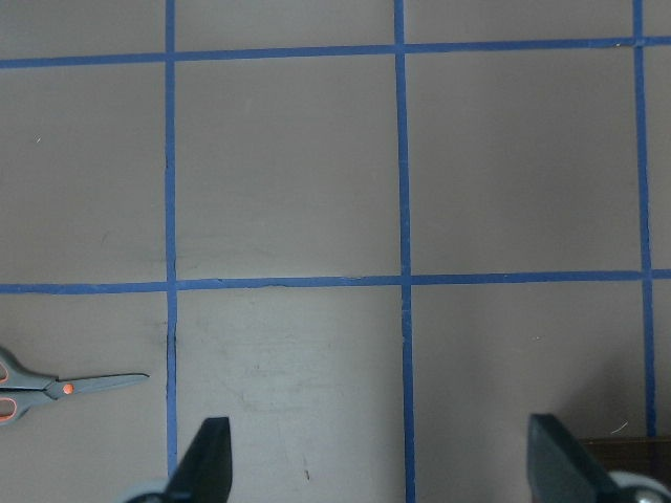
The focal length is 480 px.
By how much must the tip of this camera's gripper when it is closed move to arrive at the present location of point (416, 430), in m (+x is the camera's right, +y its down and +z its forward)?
(0.065, 0.123, 0.328)

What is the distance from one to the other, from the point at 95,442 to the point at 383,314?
1.060 feet

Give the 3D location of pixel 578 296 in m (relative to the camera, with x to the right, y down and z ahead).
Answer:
(0.240, 0.046, 0.488)

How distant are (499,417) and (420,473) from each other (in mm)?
97

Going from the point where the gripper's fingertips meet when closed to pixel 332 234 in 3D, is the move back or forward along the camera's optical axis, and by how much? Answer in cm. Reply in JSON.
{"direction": "forward", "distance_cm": 33.7}

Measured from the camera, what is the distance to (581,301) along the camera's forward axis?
1.600 feet

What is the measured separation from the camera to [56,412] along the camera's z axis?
49.9cm

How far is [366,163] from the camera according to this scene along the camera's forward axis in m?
0.499

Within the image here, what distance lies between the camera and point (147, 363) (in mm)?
498

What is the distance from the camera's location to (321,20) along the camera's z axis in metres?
0.506

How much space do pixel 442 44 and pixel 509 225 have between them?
0.654 ft

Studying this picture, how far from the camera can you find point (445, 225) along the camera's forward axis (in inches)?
19.48

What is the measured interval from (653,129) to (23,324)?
680 millimetres

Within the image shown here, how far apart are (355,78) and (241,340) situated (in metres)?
0.295

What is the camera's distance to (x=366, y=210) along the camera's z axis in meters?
0.498

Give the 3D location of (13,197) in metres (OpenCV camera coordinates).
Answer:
(-0.344, -0.056, 0.508)

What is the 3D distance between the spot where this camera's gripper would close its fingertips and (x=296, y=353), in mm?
342

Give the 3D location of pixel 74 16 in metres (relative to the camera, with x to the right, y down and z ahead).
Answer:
(-0.282, -0.250, 0.513)

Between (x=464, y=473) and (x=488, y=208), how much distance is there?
0.268m

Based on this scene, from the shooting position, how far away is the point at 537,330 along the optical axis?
48.8 cm

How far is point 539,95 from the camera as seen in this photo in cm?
49.6

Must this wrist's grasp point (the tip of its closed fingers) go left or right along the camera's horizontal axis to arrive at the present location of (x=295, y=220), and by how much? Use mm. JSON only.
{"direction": "left", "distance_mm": 58}
